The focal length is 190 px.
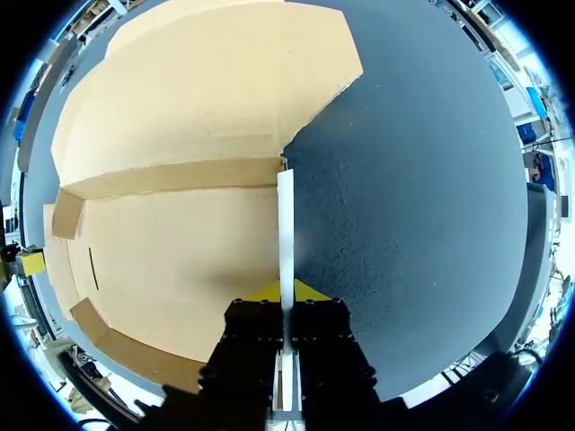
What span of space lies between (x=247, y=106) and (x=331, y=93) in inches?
2.15

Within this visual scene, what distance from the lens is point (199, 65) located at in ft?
0.331

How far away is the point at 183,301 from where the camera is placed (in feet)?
0.334

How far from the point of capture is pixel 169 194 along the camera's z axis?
10.3 cm

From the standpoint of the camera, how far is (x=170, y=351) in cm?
10.2

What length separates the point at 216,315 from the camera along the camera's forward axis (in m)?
0.104

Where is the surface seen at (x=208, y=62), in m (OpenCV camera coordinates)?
(-0.063, -0.120, 0.101)

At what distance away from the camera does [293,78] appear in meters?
0.102

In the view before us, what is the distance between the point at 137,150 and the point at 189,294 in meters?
0.112

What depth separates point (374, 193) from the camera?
4.20 inches

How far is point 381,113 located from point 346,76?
1.43 inches

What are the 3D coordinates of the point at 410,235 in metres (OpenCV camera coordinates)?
(0.081, 0.013, 0.108)

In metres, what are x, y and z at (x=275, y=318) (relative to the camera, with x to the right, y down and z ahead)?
(-0.006, 0.040, 0.066)

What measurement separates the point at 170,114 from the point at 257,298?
0.134m

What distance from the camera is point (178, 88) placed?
10.1 centimetres

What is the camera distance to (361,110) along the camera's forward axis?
0.344 ft

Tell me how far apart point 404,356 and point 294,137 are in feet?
0.672

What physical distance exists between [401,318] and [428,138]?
0.455 ft
